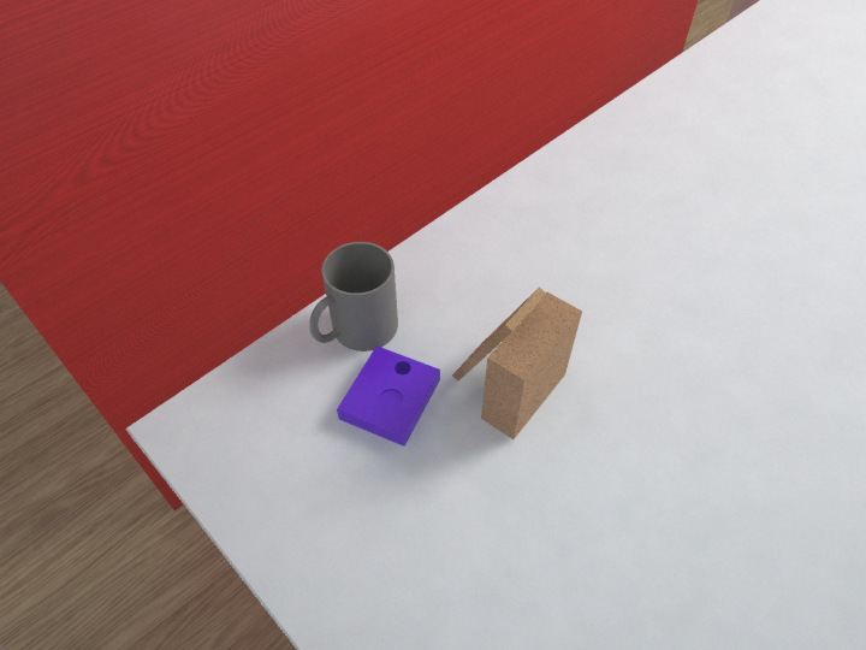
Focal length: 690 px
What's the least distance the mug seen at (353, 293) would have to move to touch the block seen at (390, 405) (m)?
Approximately 0.011 meters.
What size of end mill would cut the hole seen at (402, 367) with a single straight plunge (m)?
Approximately 0.019 meters.
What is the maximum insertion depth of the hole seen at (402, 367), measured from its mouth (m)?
Approximately 0.014 meters.
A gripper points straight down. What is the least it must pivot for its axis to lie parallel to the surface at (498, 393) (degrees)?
Approximately 0°.
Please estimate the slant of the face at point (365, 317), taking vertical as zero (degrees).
Approximately 0°.
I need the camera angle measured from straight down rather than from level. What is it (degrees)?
Approximately 38°.
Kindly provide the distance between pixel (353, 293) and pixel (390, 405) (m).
Approximately 0.174 meters.
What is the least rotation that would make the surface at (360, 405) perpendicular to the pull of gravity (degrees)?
Approximately 0°.
